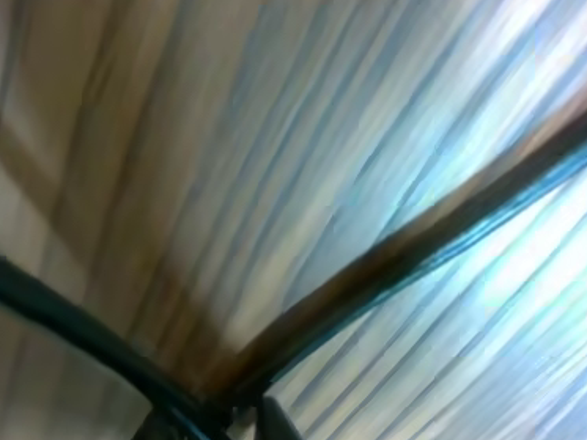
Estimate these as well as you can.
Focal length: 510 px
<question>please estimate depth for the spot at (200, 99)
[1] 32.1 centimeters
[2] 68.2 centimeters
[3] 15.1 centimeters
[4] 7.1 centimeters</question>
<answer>4</answer>
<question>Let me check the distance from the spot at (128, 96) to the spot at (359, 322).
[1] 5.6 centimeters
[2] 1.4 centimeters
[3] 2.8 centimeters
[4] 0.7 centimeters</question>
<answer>1</answer>
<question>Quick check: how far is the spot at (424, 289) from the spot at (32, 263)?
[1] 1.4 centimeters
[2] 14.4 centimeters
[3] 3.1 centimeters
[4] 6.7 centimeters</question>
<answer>4</answer>
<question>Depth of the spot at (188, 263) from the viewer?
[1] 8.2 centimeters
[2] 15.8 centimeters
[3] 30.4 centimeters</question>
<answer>1</answer>
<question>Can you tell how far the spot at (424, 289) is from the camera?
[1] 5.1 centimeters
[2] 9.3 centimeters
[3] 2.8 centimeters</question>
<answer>2</answer>
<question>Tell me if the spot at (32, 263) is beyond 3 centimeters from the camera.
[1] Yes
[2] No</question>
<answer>1</answer>
